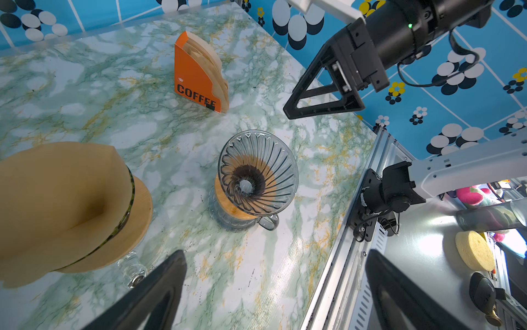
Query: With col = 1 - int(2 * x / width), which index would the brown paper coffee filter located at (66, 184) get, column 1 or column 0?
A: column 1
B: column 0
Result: A: column 1
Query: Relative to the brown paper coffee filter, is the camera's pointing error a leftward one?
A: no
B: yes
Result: A: no
